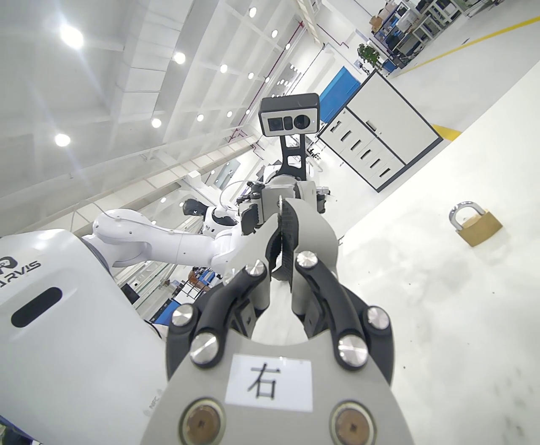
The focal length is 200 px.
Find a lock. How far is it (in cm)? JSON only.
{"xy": [474, 225], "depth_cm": 25.0}
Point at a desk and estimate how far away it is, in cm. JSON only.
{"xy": [422, 295], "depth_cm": 28.0}
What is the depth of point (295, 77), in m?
5.850
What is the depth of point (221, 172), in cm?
581.7
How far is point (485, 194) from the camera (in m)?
0.297
